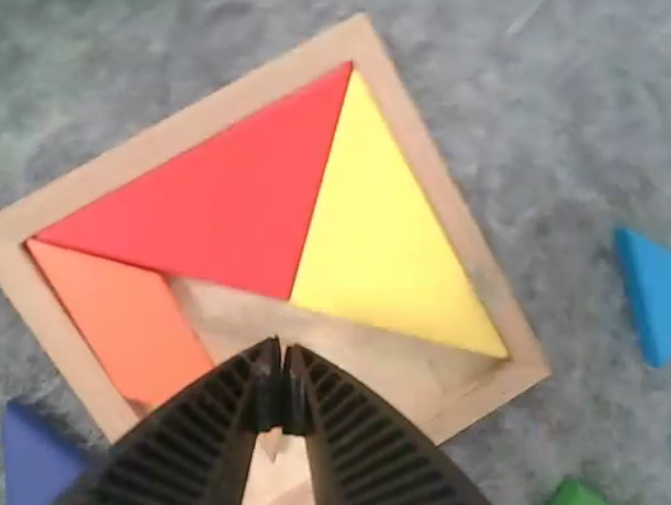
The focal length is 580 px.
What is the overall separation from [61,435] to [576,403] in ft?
0.530

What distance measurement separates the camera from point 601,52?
0.611 feet

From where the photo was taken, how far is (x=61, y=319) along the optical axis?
0.511ft

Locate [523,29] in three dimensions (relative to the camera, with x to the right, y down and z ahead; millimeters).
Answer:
(57, -68, 181)

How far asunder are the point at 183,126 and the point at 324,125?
0.126ft

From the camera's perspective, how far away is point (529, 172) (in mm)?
186

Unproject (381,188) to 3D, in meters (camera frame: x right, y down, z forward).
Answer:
(0.013, -0.019, 0.168)

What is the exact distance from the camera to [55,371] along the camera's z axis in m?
0.164

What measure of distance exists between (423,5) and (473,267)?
7.9cm

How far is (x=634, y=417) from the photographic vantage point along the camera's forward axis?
0.654 feet

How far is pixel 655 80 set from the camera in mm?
190

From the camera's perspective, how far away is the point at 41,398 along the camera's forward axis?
6.46 inches

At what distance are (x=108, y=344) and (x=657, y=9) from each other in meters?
0.196

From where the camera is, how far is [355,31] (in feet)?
0.535

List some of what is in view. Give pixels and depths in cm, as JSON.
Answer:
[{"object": "square wooden tray", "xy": [161, 131], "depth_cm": 15.4}, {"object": "red triangle", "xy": [211, 208], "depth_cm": 15.9}, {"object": "blue triangle", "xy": [658, 291], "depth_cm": 18.8}, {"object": "yellow triangle", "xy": [382, 232], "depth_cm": 16.9}]
